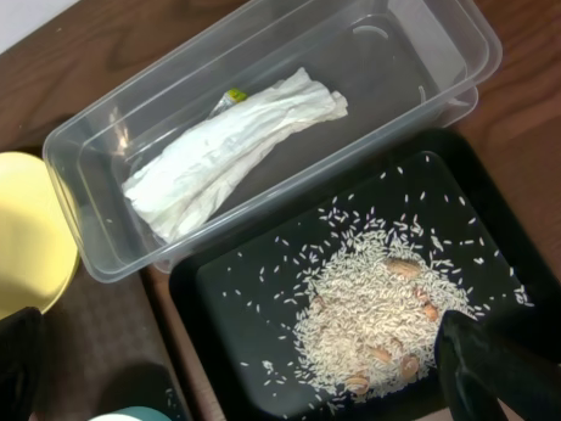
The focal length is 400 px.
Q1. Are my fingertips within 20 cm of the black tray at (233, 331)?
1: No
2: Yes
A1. 1

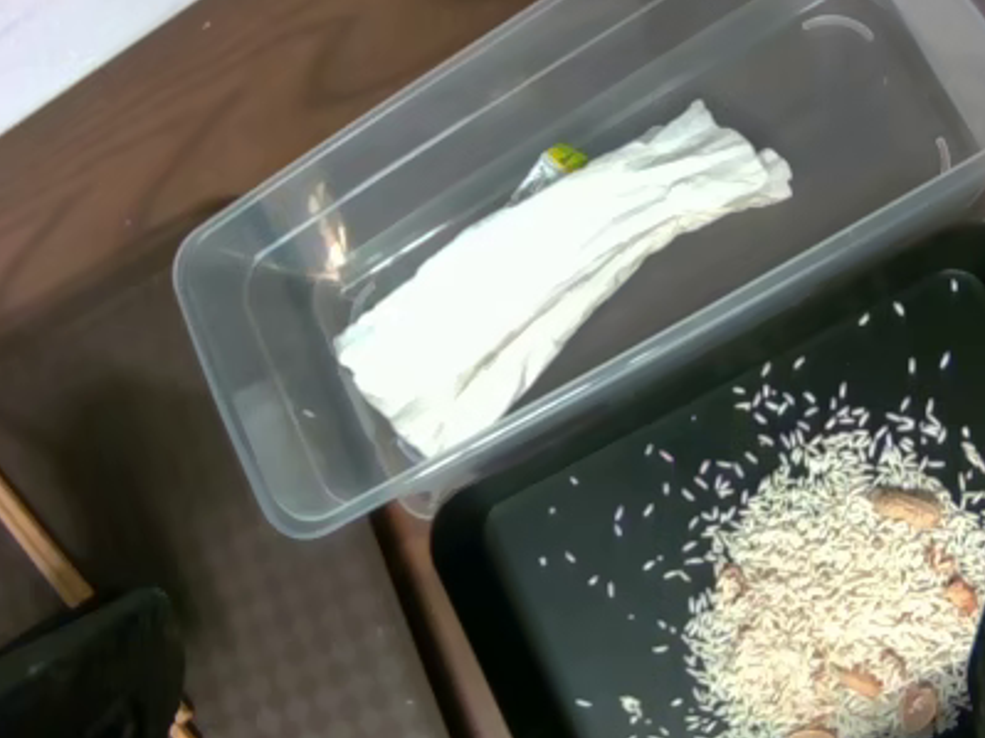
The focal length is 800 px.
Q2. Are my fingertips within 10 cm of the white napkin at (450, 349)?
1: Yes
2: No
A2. 2

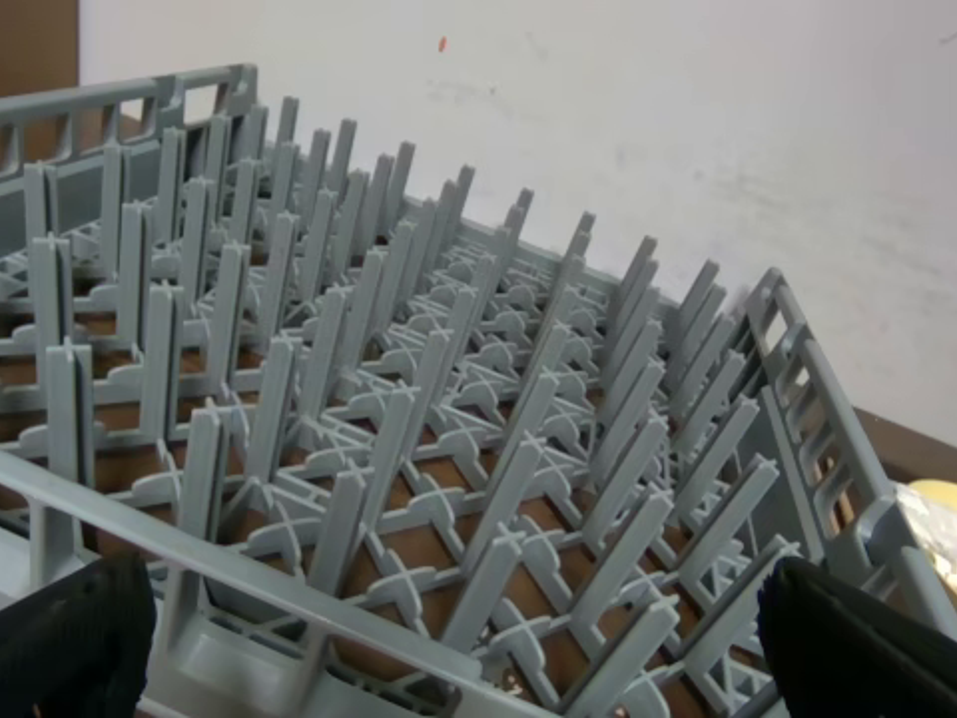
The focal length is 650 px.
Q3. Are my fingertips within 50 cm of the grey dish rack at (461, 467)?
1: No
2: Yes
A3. 2

